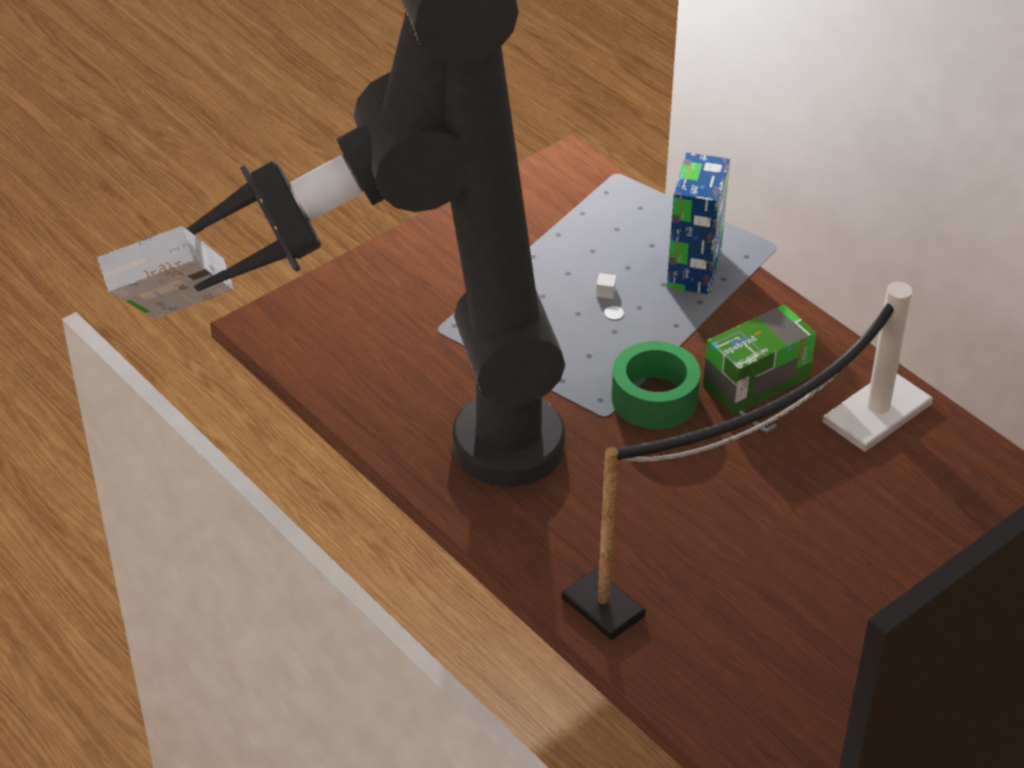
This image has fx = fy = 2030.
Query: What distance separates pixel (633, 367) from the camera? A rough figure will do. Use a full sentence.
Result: Looking through the camera, pixel (633, 367) is about 2.5 meters away.
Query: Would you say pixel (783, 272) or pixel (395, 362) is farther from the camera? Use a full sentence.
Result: Measured from the camera, the farther of pixel (783, 272) and pixel (395, 362) is pixel (783, 272).
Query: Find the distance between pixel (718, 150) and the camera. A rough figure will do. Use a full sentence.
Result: As far as I can tell, pixel (718, 150) is 3.0 meters from the camera.
